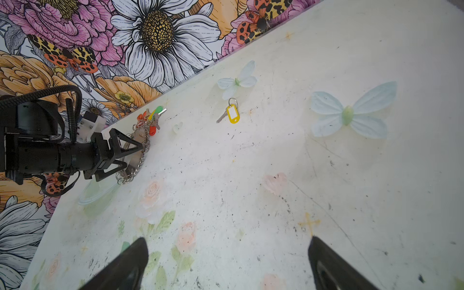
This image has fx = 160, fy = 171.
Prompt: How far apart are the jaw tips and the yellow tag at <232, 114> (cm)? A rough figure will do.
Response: 29 centimeters

